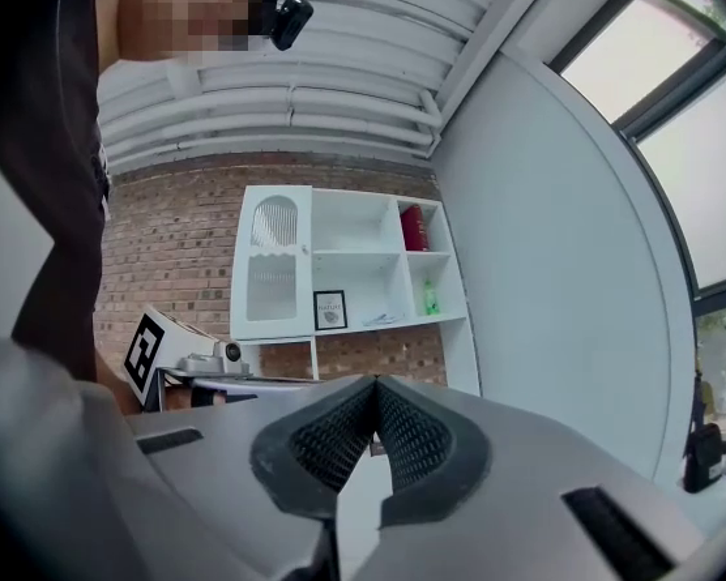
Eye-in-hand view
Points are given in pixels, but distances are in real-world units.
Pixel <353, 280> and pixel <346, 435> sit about 964 mm from each other.
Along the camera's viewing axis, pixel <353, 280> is 1035 mm out.
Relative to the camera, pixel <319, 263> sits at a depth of 885 mm.
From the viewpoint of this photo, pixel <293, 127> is 1080 mm away.
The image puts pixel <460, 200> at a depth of 1248 mm.
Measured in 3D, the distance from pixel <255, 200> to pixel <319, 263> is 395 mm.
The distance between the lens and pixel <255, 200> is 757 mm.
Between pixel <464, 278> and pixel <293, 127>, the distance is 1602 mm.
